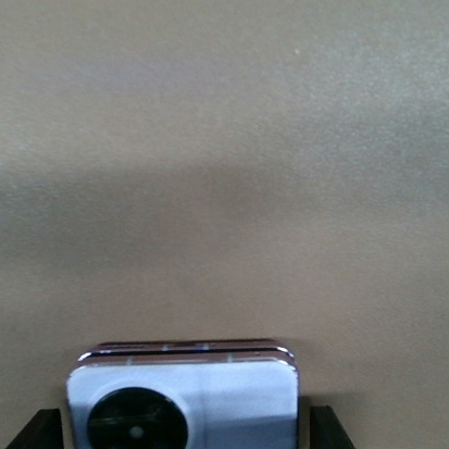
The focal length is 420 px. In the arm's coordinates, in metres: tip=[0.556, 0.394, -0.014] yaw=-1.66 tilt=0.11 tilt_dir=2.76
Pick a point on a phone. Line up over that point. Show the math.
Phone: at (182, 428)
Spot straight below the gripper: (186, 414)
Gap right in the picture ~ 0.002 m
Gap up in the picture ~ 0.014 m (as if seen from straight overhead; perspective puts the point's pixel below the landing spot)
Picture right, in the arm's axes = (cos(yaw), sin(yaw)) = (cos(-1.66), sin(-1.66)) = (-0.089, -0.996)
Picture up, in the arm's axes = (-sin(yaw), cos(yaw)) = (0.996, -0.089)
Move = gap right * picture right + gap up * picture up = 0.002 * (-0.089, -0.996) + 0.014 * (0.996, -0.089) = (0.014, -0.003) m
Goal = tip + move = (0.556, 0.394) + (0.014, -0.003) = (0.570, 0.391) m
Length of the move = sqrt(0.014**2 + (-0.003)**2) = 0.014 m
Lined up to begin with (within 0.02 m)? 0.014 < 0.02, so yes
